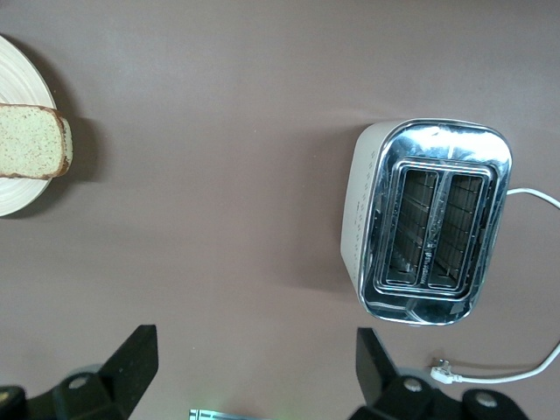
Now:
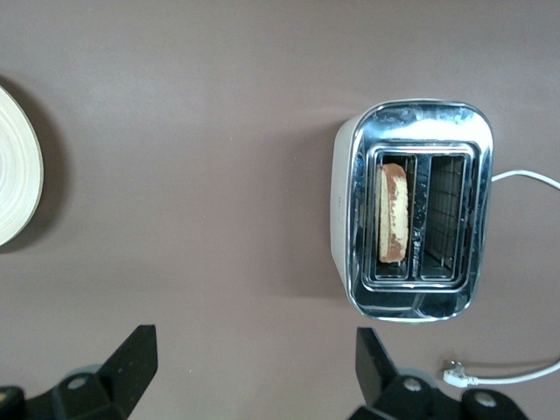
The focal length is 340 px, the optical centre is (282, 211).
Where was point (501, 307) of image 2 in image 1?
[492, 314]
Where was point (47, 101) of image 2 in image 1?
[75, 76]
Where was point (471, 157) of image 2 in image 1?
[489, 178]
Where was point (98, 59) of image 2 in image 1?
[130, 39]
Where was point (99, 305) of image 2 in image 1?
[111, 279]
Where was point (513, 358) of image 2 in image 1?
[496, 361]
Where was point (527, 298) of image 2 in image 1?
[517, 308]
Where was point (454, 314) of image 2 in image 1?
[454, 321]
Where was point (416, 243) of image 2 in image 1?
[428, 254]
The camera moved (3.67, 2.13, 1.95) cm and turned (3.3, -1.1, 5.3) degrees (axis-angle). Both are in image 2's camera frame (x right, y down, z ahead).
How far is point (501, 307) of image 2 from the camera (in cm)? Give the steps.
Match in image 1: (492, 314)
Lens distortion: small
With the camera's turn undone = (492, 314) rotated by (-3.3, 1.1, -5.3) degrees = (515, 316)
Shift in x = 515 - 501 = 14 px
Pixels from centre = 515 - 282 = 233 px
Depth = (focal length × move right - pixels from centre × move ahead) / shift = (340 × 3.67 - 233 × 1.95) / 14 = (1247.8 - 454.35) / 14 = 793.45 / 14 = 56.7 cm
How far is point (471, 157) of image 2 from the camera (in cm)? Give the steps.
Match in image 1: (489, 178)
Lens distortion: small
With the camera's turn undone = (489, 178) rotated by (-3.3, 1.1, -5.3) degrees = (494, 178)
Shift in x = 494 - 471 = 23 px
Pixels from centre = 494 - 282 = 212 px
Depth = (focal length × move right - pixels from centre × move ahead) / shift = (340 × 3.67 - 212 × 1.95) / 23 = (1247.8 - 413.4) / 23 = 834.4 / 23 = 36.3 cm
